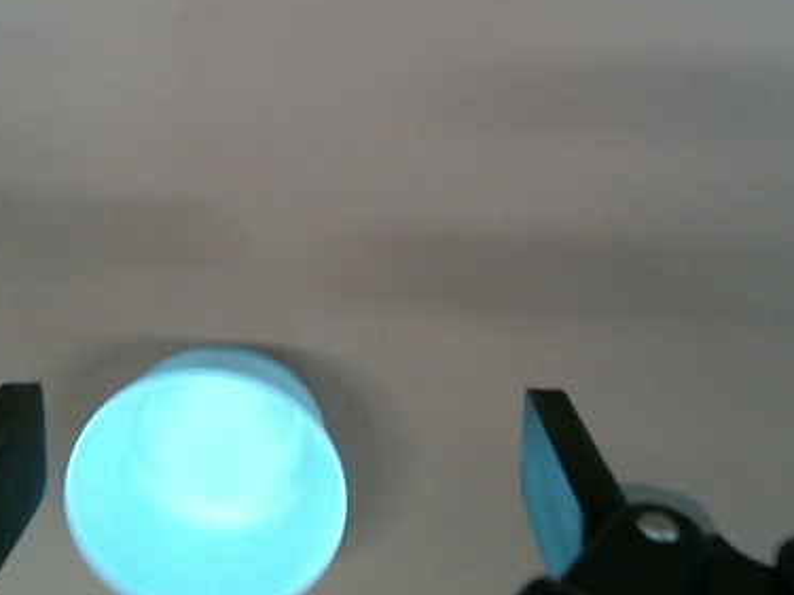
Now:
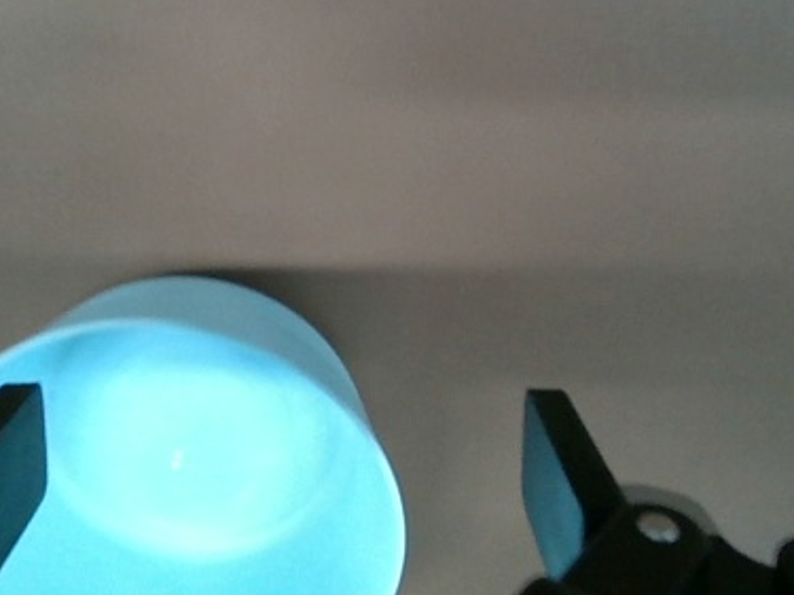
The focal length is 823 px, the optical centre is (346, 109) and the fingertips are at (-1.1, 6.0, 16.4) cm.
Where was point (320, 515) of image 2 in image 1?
[298, 500]
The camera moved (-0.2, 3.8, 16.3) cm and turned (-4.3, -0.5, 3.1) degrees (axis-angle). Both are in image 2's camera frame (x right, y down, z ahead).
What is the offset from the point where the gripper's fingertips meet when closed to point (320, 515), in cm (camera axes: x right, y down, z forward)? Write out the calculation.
Match in image 1: (298, 500)
Lens distortion: small
With the camera's turn undone = (298, 500) rotated by (4.3, 0.5, -3.1) degrees = (326, 428)
Disparity in y = 428 - 515 = -87 px
Pixels from centre = 428 - 109 = 319 px
Depth = (focal length * move down - pixels from centre * move ahead) / disparity = (823 * 3.8 - 319 * 16.3) / (-87) = (3127.4 - 5199.7) / (-87) = -2072.3 / (-87) = 23.8 cm
Right of the camera ≈ -0.7 cm
Down from the camera ≈ 11.9 cm
From the fingertips = (right, down, depth) - fingertips = (-0.7, 11.9, 23.8) - (-1.1, 6.0, 16.4) = (0.4, 5.9, 7.4) cm
Between the fingers? no
